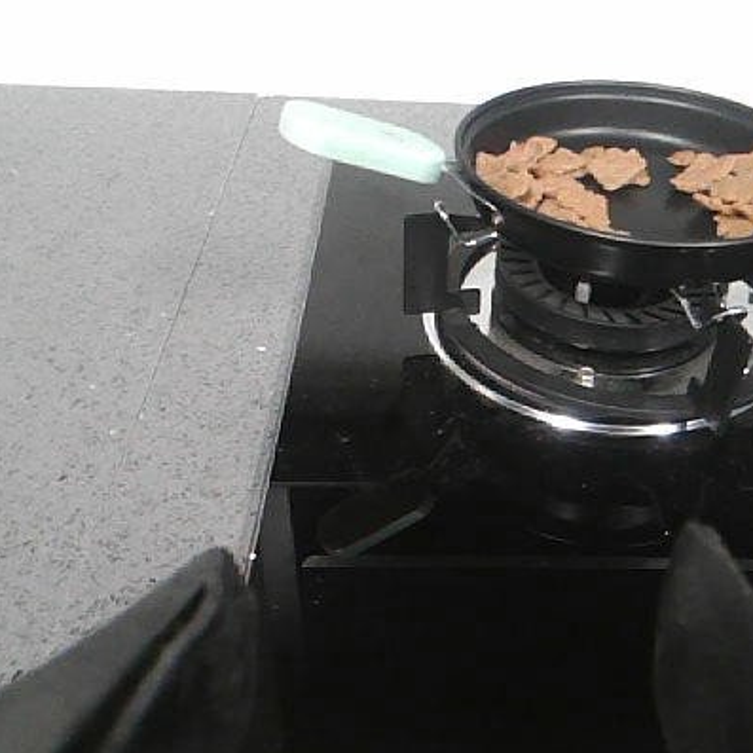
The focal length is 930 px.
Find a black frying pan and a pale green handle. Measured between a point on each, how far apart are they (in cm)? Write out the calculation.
Black frying pan: at (672, 247), depth ~ 34.4 cm
Pale green handle: at (334, 133), depth ~ 33.5 cm
Offset across the image ~ 12.9 cm
Depth offset = 34.4 - 33.5 = 0.9 cm
Total distance = sqrt(offset across the image**2 + depth offset**2) = sqrt(12.9**2 + 0.9**2) = 12.9 cm
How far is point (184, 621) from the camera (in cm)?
9.5
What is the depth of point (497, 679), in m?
0.303
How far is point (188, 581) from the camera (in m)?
0.102
